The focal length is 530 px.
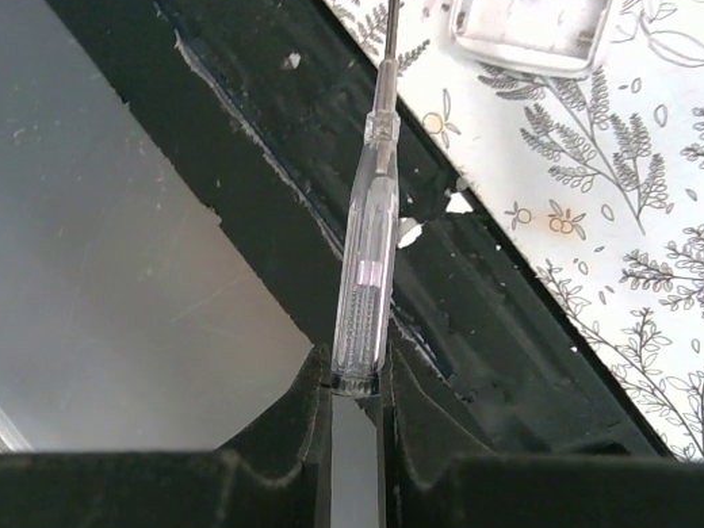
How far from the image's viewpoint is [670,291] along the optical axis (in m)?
0.194

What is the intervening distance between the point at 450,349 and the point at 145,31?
21.6cm

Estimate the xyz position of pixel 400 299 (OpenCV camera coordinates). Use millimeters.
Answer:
(23, 17, 254)

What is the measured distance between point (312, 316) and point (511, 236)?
114 mm

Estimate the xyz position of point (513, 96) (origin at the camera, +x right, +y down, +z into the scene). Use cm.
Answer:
(6.0, -6.2, 19.8)

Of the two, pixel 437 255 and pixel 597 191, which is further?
pixel 437 255

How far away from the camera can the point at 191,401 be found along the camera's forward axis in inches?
14.05

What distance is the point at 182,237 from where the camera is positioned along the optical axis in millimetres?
308

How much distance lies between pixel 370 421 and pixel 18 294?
310 millimetres

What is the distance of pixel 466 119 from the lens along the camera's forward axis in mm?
209

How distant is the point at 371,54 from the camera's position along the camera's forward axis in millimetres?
219

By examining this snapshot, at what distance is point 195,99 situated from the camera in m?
0.268

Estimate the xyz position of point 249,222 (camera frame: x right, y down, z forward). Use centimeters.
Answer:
(-5.3, -2.1, 27.9)

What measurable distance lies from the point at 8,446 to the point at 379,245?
568 mm

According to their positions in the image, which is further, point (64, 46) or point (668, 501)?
point (64, 46)

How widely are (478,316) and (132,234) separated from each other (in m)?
0.216

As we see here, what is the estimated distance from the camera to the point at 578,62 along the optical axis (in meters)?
0.185

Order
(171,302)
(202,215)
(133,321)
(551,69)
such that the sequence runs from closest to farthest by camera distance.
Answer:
(551,69), (202,215), (171,302), (133,321)

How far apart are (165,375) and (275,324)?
4.53 inches

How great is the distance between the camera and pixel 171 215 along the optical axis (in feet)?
1.004

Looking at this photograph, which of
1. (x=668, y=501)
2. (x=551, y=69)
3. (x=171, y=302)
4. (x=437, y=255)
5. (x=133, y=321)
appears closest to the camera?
(x=668, y=501)

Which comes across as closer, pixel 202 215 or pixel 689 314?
pixel 689 314

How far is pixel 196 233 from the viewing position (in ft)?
0.988
